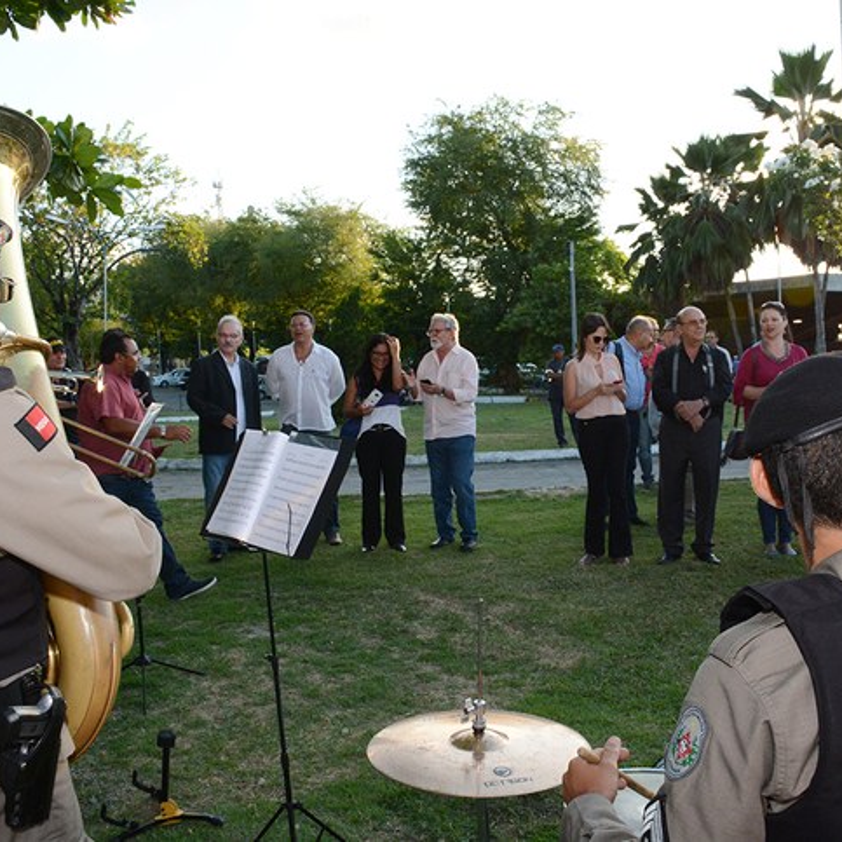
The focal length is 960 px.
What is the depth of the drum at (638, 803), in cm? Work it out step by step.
Opposite edges: (648, 767), (637, 836)
Real size: about 16.7 cm
Apparent size = sqrt((648 - 637)^2 + (836 - 767)^2) = 70 px
Depth = focal length * real size / apparent size = 960 * 16.7 / 70 = 229.0 cm
